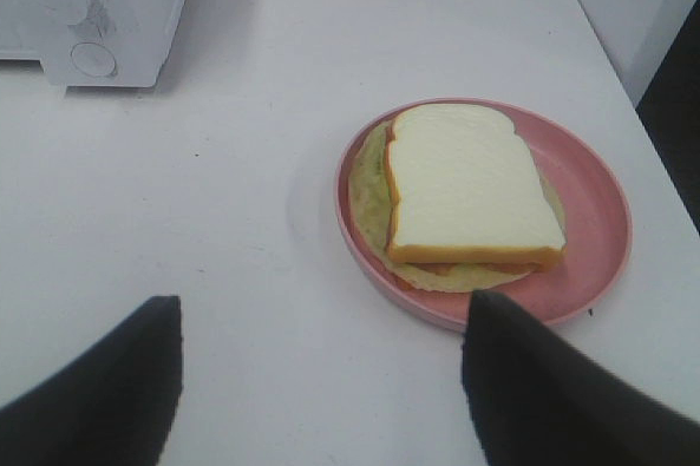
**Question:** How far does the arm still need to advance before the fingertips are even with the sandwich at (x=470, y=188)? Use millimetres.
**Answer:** 270 mm

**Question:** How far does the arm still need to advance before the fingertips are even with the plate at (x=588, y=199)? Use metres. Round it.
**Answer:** 0.31 m

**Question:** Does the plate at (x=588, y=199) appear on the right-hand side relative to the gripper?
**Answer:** Yes

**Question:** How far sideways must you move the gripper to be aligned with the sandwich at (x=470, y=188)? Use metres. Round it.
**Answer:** Right 0.11 m

